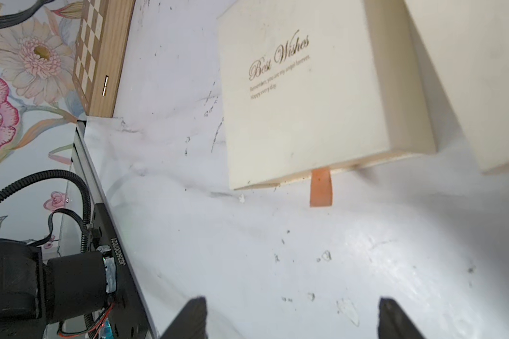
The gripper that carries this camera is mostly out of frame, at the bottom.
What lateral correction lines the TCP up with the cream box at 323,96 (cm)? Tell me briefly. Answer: Probably 1 centimetre right.
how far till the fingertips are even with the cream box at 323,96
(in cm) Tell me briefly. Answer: Close to 5 centimetres.
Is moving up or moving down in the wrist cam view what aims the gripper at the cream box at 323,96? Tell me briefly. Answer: Go up to aim at the cream box at 323,96.
